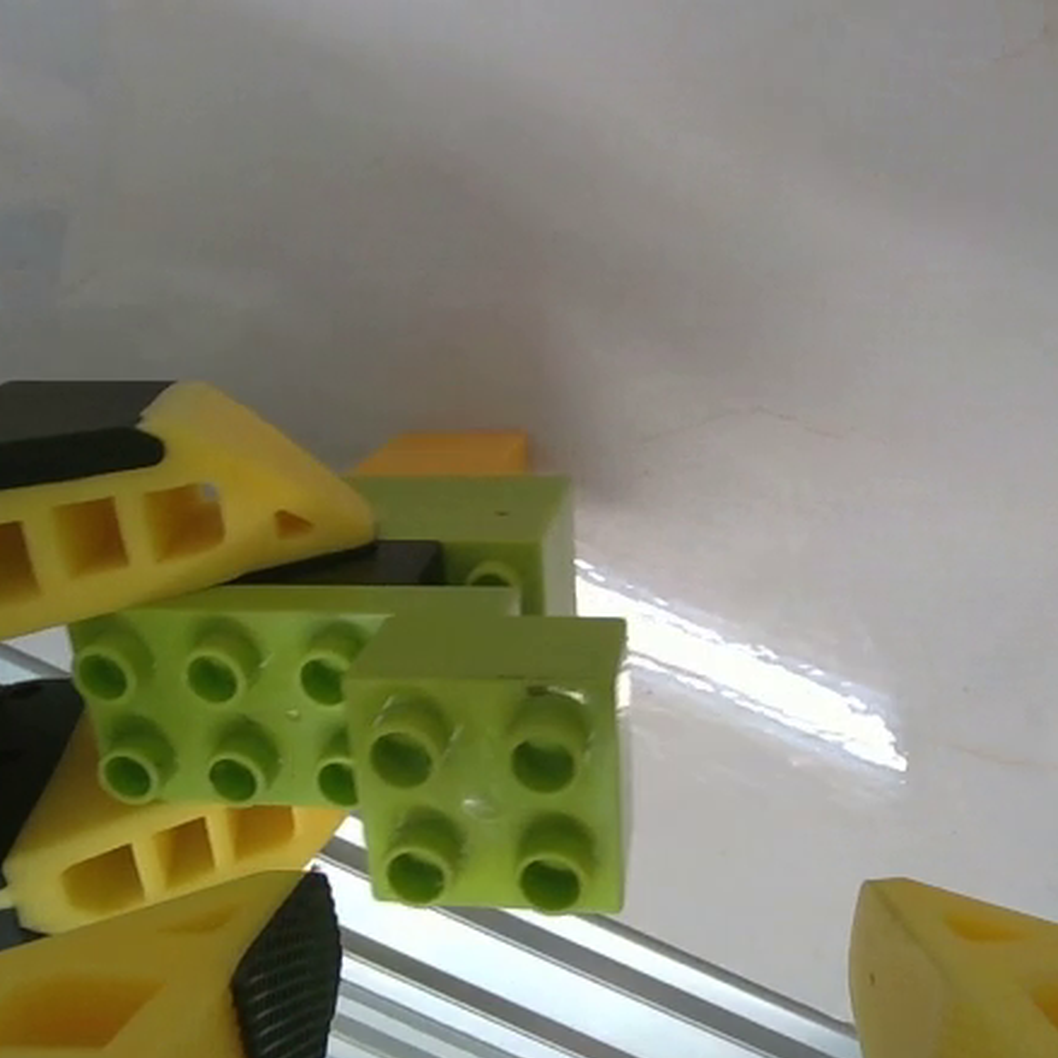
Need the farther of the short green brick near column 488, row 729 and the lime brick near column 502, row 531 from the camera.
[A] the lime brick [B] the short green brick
[A] the lime brick
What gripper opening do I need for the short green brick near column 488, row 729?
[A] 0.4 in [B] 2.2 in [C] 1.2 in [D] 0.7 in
[C] 1.2 in
